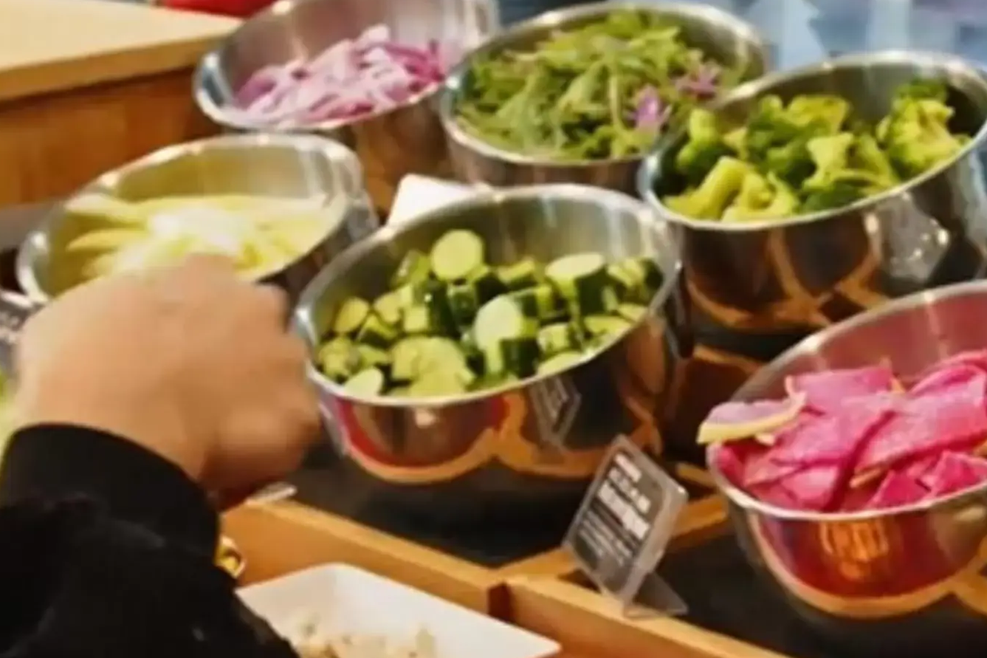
Depth of the bowl of broccoli florets near (833, 196) from the viewer (meters)?
approx. 2.08 m

Please determine whether pixel (61, 527) is closer to the camera than the bowl of sliced cucumber near (497, 346). (yes/no)
yes

Has the white rectangular dish got more than 1 m of space between it and the camera? (yes/no)
yes

farther from camera: pixel (985, 517) or pixel (407, 264)?
pixel (407, 264)

what depth is pixel (714, 642) at
In meters, please.
approx. 1.82 m

Let me know the depth of the metal bowl on counter near (979, 530). In meters, please.
approx. 1.74 m

What distance is there between the white rectangular dish near (395, 621) and the bowl of sliced cucumber near (497, 346) (meters)?
approx. 0.18 m

